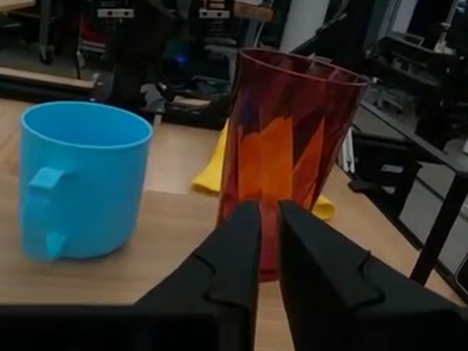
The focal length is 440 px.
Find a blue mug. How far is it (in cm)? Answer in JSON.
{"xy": [81, 163], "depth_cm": 25.9}
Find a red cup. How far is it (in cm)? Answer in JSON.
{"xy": [300, 93], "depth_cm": 25.5}
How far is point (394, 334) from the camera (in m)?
0.050
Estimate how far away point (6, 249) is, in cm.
29.6
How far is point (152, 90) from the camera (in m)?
0.756
